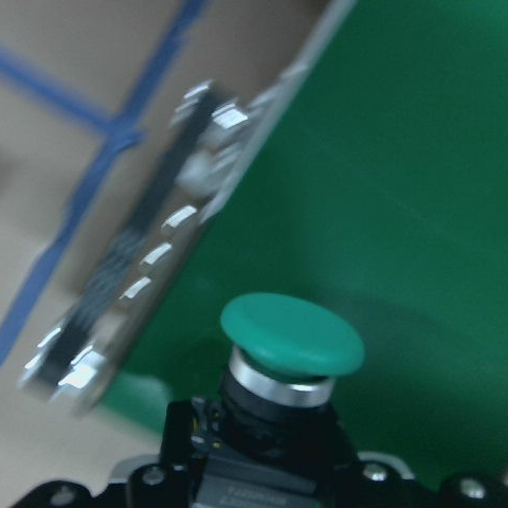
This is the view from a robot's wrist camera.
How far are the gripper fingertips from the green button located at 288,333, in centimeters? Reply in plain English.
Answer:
The distance separating the green button located at 288,333 from the fingertips is 5 cm.
